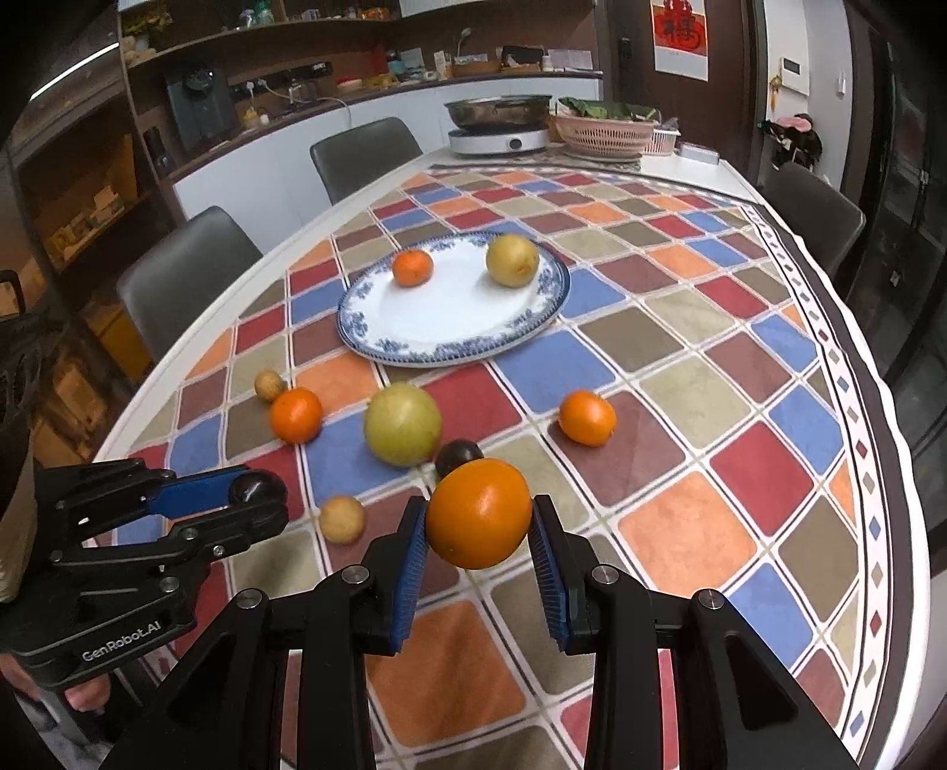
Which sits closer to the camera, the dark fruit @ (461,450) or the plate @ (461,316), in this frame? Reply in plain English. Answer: I'd say the dark fruit.
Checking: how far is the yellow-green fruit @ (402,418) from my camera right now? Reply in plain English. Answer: It's about 19.7 cm away.
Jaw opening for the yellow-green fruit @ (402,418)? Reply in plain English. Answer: I'd put it at 4.5 cm.
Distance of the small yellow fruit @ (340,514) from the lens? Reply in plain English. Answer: 17.9 cm from the camera.
